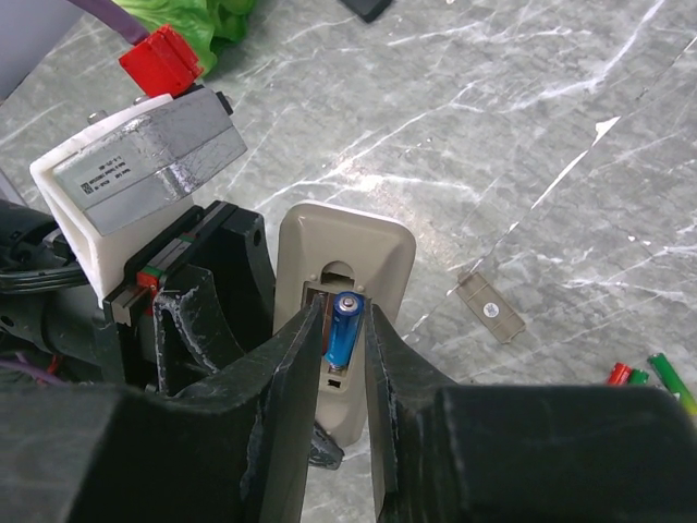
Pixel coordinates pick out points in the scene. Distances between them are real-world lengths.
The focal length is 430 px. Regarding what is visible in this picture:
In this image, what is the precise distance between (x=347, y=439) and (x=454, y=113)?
0.278 metres

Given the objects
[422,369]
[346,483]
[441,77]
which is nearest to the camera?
[422,369]

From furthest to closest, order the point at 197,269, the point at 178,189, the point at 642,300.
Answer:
1. the point at 642,300
2. the point at 197,269
3. the point at 178,189

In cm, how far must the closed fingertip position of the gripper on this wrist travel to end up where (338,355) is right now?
3.0

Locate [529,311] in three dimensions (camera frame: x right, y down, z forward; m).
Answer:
(0.132, 0.040, 0.326)

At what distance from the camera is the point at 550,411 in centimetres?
3.2

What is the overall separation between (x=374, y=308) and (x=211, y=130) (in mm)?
74

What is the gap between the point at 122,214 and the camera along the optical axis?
12.2 centimetres

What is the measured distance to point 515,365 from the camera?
1.055ft

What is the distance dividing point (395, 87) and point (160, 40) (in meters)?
0.275

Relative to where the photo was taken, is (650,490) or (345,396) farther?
(345,396)

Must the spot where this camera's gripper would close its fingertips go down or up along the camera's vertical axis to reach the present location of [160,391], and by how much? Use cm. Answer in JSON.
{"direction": "down", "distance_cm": 3.3}

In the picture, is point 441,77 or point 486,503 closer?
point 486,503

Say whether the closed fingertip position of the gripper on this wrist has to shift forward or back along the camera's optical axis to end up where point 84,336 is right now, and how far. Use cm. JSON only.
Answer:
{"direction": "forward", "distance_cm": 2.5}

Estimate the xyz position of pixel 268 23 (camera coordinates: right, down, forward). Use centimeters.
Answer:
(-8.7, -23.3, 42.0)

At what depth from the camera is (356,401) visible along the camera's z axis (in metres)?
0.192

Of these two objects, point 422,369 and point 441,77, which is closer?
point 422,369

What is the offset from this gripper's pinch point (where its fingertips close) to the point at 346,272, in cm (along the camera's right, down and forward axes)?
(0.2, -1.3, 0.4)

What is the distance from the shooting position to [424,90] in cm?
37.3

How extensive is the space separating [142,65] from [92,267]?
67 millimetres

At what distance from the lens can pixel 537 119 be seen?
0.348 metres

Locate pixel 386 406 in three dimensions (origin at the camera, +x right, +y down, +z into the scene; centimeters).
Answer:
(0.3, 1.3, 3.9)

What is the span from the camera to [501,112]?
355mm

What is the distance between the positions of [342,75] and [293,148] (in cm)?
8.1

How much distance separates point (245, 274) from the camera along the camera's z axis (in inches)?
7.45

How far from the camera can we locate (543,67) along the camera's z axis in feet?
1.161

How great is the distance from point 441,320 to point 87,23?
19.79 inches
